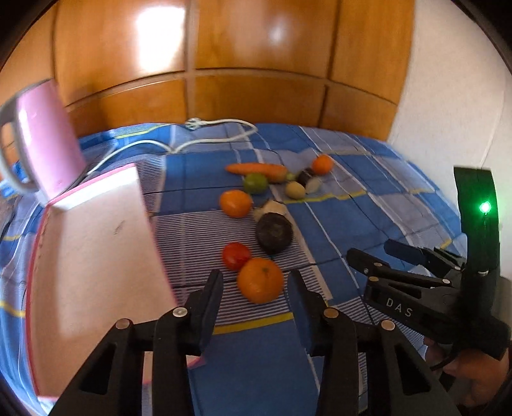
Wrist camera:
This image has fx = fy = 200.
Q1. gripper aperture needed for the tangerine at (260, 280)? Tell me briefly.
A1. The tangerine at (260, 280) is approximately 1.5 inches in width.

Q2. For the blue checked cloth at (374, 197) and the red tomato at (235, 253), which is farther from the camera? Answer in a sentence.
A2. Of the blue checked cloth at (374, 197) and the red tomato at (235, 253), the one farther from the camera is the blue checked cloth.

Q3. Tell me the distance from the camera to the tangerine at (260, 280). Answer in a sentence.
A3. The range from the camera to the tangerine at (260, 280) is 6.1 inches.

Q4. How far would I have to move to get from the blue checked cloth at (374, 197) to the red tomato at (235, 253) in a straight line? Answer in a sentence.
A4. The blue checked cloth at (374, 197) and the red tomato at (235, 253) sit about 10.9 inches from each other.

